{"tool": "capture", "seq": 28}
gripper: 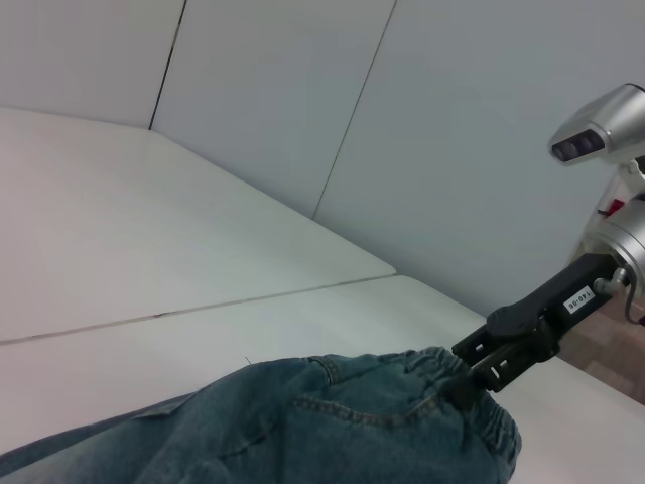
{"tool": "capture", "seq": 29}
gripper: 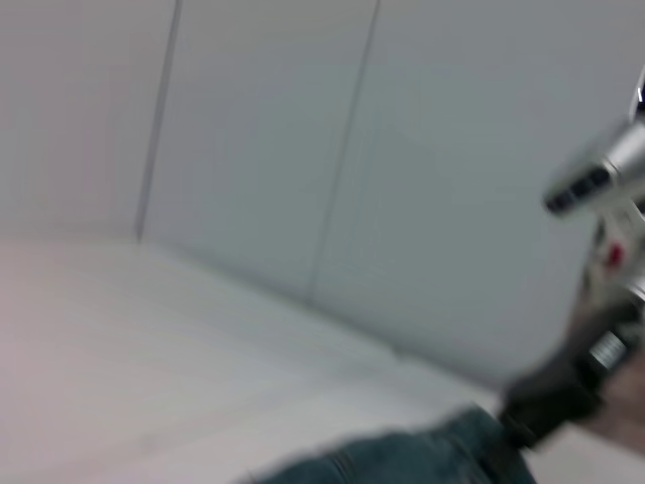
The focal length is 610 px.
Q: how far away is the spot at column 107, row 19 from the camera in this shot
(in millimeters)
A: 929mm.
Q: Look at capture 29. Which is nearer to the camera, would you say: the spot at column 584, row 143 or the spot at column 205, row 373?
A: The spot at column 205, row 373.
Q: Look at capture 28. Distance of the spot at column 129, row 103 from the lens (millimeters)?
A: 1023mm.
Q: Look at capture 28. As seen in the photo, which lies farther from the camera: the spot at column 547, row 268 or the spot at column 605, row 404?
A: The spot at column 547, row 268.
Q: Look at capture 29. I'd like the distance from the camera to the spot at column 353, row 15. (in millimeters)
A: 886mm.
